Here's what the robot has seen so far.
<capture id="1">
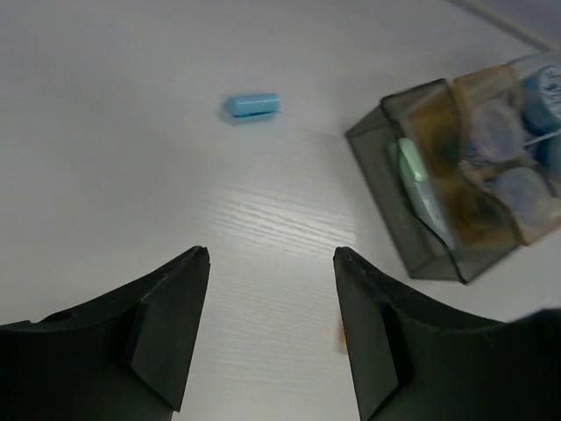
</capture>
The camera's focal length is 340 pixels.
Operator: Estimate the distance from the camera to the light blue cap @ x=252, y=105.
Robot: The depth is 276 mm.
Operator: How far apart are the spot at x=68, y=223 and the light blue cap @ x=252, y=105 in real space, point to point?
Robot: That's roughly 161 mm.
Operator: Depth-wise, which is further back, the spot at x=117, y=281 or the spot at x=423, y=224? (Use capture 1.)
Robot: My answer is the spot at x=423, y=224.
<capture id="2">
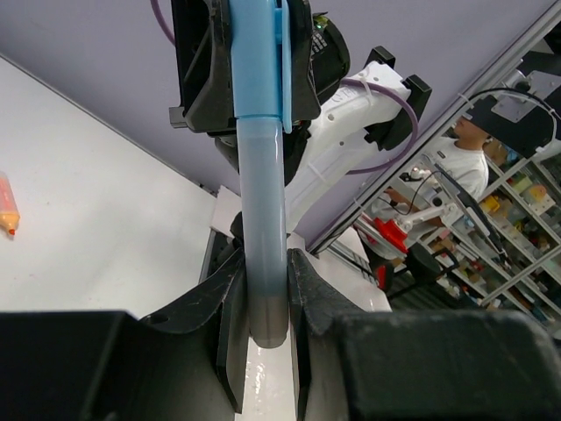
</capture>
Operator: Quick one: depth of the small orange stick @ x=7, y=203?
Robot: I'd say 406 mm.
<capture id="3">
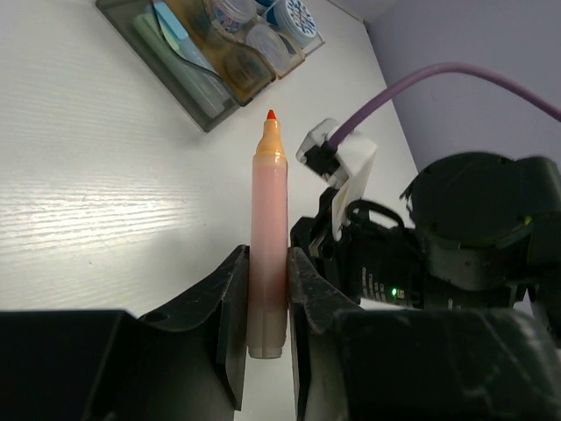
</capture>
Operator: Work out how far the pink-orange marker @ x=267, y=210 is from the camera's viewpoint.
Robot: It's roughly 131 mm from the lens.
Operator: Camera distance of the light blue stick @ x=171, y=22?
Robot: Somewhere near 345 mm.
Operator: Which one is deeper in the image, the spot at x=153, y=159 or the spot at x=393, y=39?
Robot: The farther one is the spot at x=393, y=39.
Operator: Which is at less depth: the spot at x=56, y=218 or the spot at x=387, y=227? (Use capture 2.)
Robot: The spot at x=56, y=218, it seems.
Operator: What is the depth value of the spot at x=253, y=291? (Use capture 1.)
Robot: Approximately 269 mm.
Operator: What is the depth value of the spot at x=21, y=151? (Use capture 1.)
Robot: About 232 mm from the camera.
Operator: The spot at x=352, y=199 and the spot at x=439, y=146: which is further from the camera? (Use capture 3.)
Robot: The spot at x=439, y=146 is more distant.
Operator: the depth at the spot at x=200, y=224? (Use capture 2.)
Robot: The camera is 679 mm from the spot at x=200, y=224.
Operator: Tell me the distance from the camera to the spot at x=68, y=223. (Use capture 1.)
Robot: About 234 mm.
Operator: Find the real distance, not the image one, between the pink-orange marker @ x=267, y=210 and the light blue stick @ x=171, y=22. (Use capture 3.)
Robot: It's about 308 mm.
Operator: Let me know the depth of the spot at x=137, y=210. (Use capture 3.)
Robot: The spot at x=137, y=210 sits about 281 mm away.
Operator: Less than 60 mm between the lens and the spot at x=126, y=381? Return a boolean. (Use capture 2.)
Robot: True
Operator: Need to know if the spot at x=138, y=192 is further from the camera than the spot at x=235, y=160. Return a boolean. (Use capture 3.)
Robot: False
